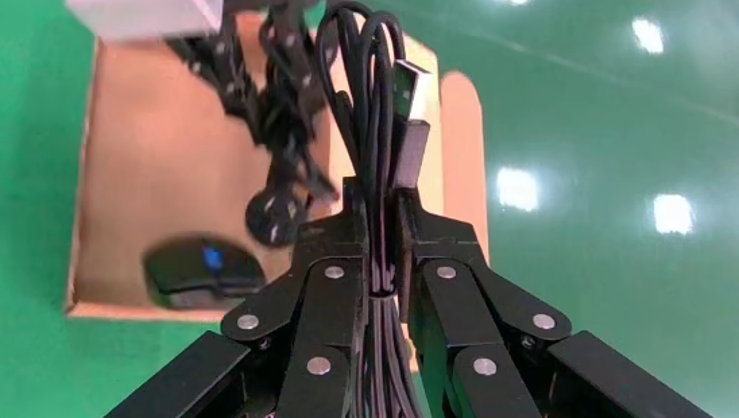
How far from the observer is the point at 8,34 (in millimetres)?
408

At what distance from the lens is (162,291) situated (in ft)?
1.39

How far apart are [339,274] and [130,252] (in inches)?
13.71

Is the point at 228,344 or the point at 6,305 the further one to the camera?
the point at 6,305

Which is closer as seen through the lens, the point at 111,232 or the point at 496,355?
the point at 496,355

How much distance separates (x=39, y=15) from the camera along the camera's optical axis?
1.383 feet

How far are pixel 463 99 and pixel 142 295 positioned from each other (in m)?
0.38

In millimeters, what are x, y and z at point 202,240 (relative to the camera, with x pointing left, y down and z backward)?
(129, 24, -450)

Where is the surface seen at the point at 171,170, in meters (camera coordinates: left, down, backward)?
(0.154, -0.030, -0.450)

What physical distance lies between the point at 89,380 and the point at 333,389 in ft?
1.22

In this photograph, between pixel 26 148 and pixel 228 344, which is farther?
pixel 26 148

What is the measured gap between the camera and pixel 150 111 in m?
0.45

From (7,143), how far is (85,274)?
10.6 centimetres

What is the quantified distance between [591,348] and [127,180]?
39.9 centimetres

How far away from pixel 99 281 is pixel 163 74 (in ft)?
0.55

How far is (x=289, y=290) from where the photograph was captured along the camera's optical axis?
0.11m

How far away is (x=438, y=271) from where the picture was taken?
0.390 feet

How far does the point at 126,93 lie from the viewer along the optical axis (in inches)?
17.34

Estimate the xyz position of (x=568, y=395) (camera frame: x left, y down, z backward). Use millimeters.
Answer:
(-32, 30, -98)

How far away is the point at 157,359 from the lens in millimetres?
420

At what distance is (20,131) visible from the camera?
15.76 inches
